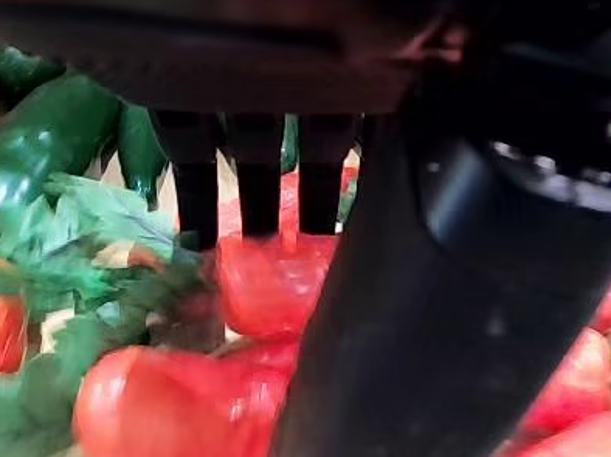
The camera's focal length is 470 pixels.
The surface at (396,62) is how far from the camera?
roughly 5.7 centimetres
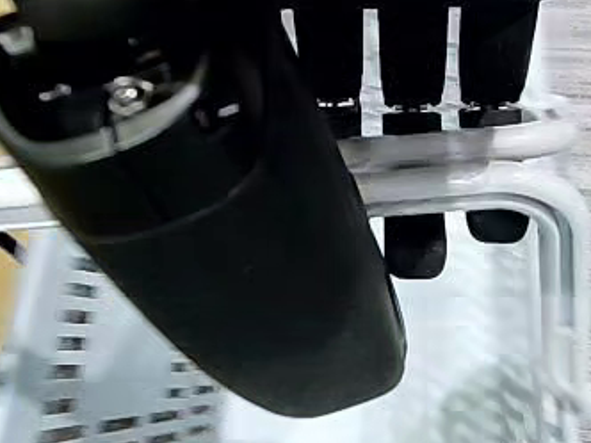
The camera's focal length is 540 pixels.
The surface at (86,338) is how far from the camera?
roughly 28.7 centimetres
